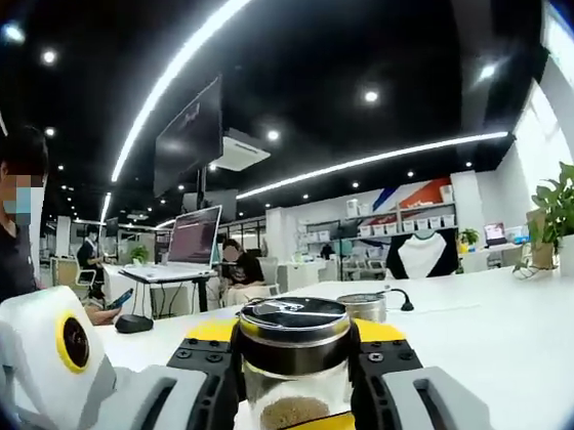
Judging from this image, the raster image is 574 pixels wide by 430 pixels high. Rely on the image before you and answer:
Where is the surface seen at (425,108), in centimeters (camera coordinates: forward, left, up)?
(257.1, -213.9, 171.4)

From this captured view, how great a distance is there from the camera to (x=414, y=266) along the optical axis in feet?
3.456

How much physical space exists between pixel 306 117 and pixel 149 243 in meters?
5.269

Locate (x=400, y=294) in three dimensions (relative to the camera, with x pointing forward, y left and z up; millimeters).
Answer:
(660, -403, -281)

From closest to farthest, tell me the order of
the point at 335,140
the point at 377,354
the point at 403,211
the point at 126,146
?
the point at 377,354
the point at 126,146
the point at 335,140
the point at 403,211

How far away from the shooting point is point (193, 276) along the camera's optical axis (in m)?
0.629

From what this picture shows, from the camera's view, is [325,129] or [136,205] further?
[136,205]

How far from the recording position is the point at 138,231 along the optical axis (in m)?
5.118

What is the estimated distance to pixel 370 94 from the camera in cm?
207.1

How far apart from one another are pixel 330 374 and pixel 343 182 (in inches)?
230.52

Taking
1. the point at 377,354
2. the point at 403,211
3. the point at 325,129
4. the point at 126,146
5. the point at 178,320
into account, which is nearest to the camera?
the point at 377,354

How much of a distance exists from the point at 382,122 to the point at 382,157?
683 mm

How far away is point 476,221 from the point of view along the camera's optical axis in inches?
133.92

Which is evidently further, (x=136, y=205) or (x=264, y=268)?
(x=136, y=205)

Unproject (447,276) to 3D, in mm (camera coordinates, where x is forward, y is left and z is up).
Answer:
(819, -788, -297)

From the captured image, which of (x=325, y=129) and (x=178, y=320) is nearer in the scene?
(x=178, y=320)

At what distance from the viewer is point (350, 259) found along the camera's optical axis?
486.9cm

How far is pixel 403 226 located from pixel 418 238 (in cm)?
393.3

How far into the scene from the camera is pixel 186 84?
7.072 feet

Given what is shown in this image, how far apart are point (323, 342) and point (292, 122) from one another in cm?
348.3

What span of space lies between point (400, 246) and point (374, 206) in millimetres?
4562

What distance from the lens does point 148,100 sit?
5.807 feet

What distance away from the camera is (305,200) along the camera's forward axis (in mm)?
6382
